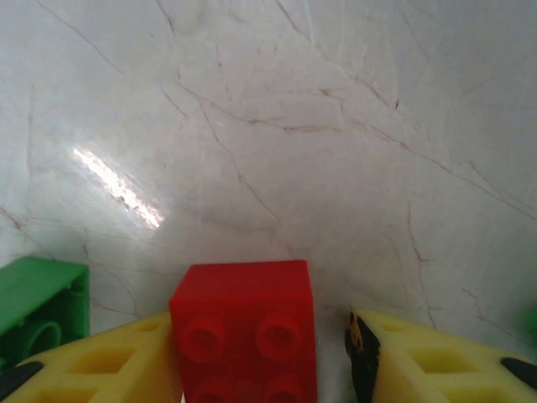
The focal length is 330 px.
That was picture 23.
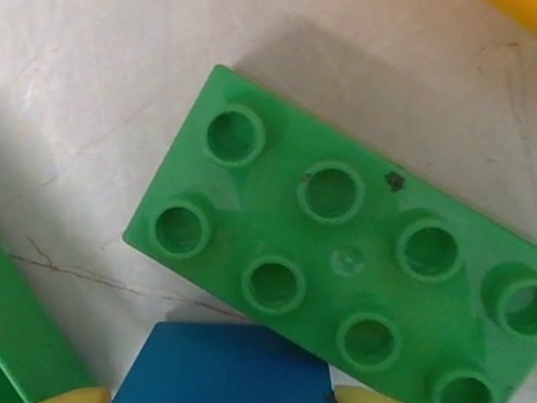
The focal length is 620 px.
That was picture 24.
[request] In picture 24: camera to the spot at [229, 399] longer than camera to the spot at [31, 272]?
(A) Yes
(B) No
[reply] (B)
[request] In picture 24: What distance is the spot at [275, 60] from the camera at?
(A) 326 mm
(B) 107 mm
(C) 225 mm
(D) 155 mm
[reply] (B)
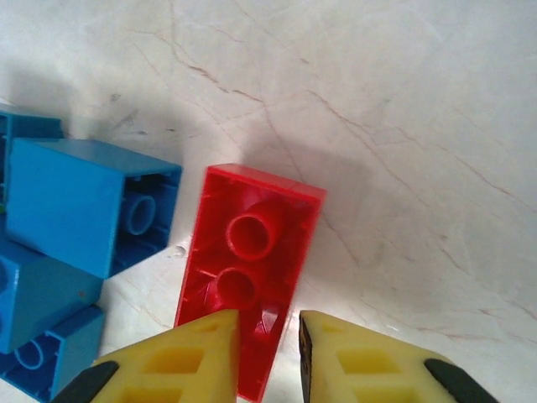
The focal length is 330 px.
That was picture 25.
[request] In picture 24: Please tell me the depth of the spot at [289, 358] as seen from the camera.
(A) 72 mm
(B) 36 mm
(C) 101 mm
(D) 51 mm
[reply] (C)
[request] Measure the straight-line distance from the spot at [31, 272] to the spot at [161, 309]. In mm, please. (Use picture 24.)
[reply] 27 mm.
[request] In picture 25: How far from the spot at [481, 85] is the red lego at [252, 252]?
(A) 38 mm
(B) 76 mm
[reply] (B)
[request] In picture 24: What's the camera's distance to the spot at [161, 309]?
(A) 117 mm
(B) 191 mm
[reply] (A)
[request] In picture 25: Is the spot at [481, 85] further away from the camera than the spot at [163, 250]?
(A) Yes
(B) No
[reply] (B)
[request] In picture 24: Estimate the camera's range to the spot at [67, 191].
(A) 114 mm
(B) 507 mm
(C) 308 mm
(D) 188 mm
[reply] (A)
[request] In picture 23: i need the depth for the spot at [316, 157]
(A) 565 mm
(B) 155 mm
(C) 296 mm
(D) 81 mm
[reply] (D)
